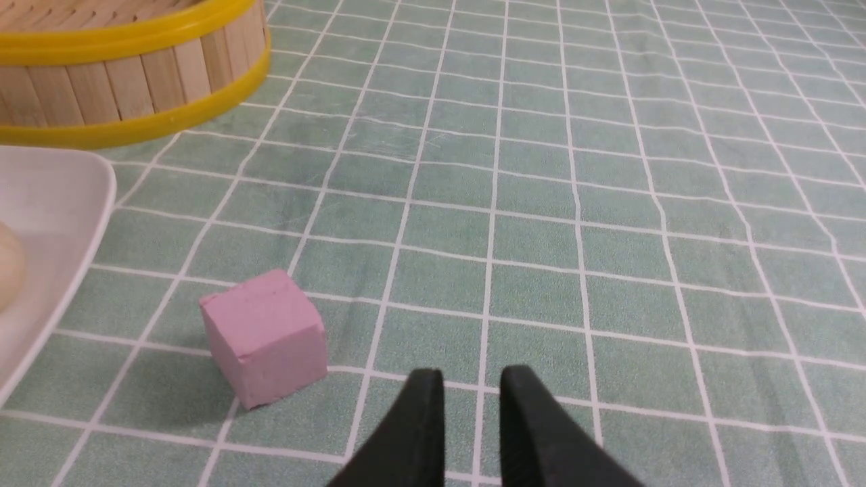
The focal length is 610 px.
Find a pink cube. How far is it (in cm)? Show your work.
Pixel: (263, 335)
Edges: (244, 282), (290, 394)
Apparent size = √((290 − 244)² + (394 − 282)²) = 121 px
True size ≈ 4.9 cm
Depth = focal length × true size ÷ apparent size = 610 × 4.9 ÷ 121 = 24.7 cm
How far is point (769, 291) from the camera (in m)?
0.32
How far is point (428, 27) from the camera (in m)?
0.53
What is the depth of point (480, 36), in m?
0.53
